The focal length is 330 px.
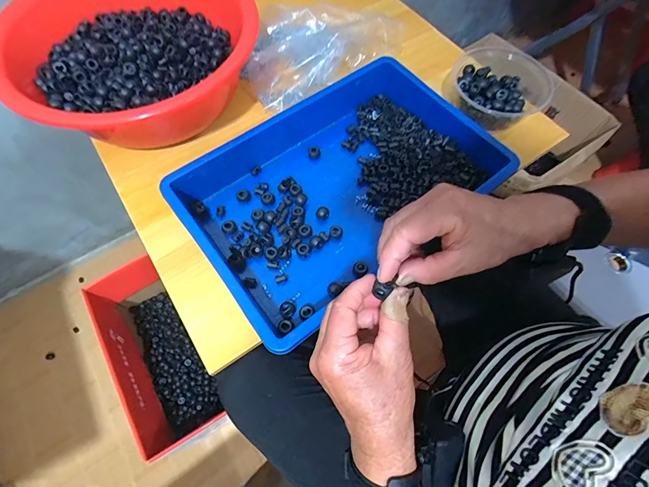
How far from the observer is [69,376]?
82.5 cm

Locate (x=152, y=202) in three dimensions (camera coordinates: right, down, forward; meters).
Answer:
(-0.231, -0.056, 0.448)

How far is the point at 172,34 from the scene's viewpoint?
1.592 feet

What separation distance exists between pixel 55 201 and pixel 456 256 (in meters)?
0.901

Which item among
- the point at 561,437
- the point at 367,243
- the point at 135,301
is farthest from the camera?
the point at 135,301

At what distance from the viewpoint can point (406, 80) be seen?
0.467m

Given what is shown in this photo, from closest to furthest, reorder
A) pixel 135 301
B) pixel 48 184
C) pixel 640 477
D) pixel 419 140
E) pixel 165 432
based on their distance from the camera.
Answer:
pixel 640 477 < pixel 419 140 < pixel 165 432 < pixel 48 184 < pixel 135 301

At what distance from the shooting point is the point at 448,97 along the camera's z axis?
541mm

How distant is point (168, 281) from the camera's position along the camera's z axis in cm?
39.8

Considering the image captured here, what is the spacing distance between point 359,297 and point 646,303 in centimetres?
65.0

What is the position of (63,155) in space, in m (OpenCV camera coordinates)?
(-0.542, -0.184, 0.690)

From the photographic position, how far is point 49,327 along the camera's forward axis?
0.864 metres

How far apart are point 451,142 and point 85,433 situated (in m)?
0.989

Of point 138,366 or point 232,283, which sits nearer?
point 232,283

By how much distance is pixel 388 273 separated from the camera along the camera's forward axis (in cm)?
25.2

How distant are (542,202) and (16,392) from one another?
1138 millimetres

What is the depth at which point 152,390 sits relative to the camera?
0.704m

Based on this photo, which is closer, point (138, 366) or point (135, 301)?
point (138, 366)

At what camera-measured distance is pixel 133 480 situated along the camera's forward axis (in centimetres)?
73.1

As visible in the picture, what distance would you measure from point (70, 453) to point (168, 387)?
281mm

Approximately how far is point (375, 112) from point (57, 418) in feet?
3.216

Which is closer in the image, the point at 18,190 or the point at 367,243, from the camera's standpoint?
the point at 367,243

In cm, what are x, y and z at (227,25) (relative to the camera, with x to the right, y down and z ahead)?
(-15.7, -35.1, 53.5)
